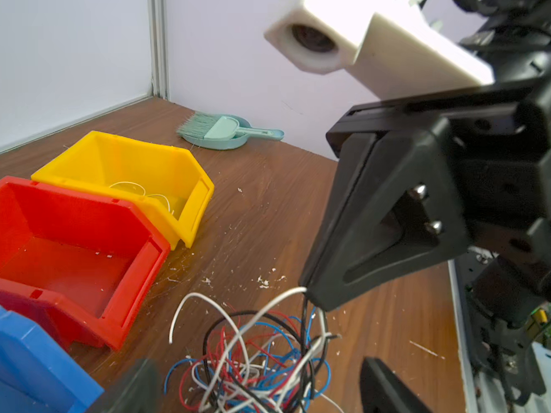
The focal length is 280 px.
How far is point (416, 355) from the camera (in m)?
0.305
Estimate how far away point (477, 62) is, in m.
0.109
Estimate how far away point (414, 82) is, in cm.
12.2
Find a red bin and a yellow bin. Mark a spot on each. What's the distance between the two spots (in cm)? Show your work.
Red bin: pixel (58, 252), depth ≈ 33.1 cm
Yellow bin: pixel (156, 176), depth ≈ 41.6 cm
Offset in the image plane ≈ 12.5 cm
Depth offset = 41.6 − 33.1 = 8.5 cm
Straight-line distance = √(offset in the image plane² + depth offset²) = √(12.5² + 8.5²) = 15.1 cm
